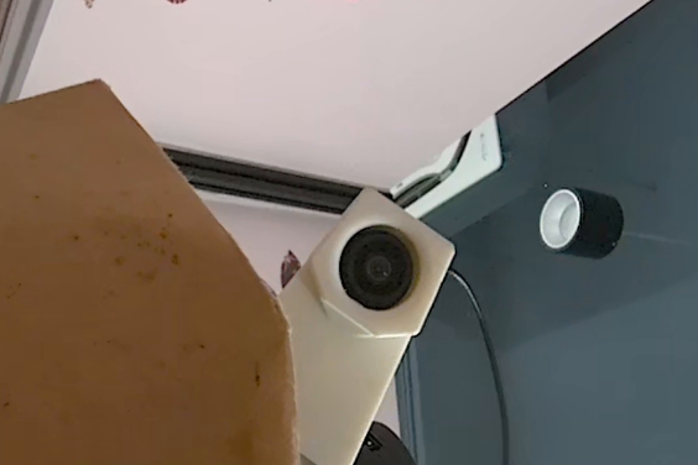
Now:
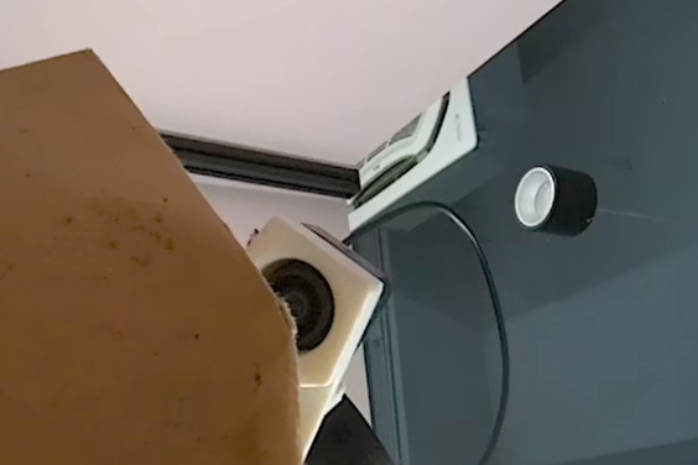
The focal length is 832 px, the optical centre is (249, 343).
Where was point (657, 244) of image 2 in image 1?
[681, 267]
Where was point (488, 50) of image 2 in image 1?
[524, 83]
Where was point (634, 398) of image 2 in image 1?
[655, 422]
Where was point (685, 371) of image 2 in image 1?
out of view
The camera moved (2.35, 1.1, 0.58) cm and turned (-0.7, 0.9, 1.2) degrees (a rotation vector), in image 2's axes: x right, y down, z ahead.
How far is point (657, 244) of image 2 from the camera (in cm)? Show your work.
In image 1: (681, 267)
Lens distortion: small
Without the rotation = (681, 267) rotated by (0.7, -0.9, -1.2) degrees = (663, 249)
Shift in x = 663 - 657 = 6 px, too small to triangulate
Depth by eye ≈ 299.5 cm
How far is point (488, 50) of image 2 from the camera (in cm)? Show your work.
In image 1: (524, 83)
Lens distortion: small, but non-square pixels can throw off triangulation
Depth by eye ≈ 87.3 cm
